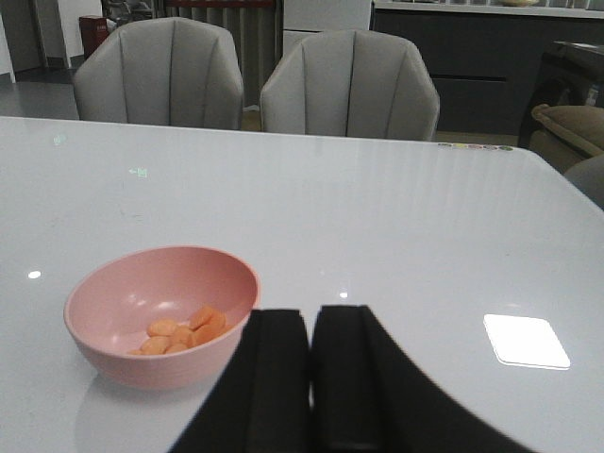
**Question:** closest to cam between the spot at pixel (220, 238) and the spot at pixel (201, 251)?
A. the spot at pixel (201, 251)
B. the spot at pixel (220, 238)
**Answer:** A.

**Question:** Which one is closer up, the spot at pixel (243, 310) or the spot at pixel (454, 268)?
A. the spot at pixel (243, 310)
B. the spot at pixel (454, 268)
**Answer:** A.

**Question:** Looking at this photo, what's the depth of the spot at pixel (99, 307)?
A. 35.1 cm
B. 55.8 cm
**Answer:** A.

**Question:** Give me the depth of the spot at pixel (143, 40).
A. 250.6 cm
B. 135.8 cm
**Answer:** B.

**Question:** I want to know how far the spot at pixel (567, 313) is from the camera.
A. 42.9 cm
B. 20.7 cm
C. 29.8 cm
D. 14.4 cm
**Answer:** A.

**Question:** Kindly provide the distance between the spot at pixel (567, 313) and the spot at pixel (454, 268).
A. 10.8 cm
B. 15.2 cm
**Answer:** A.

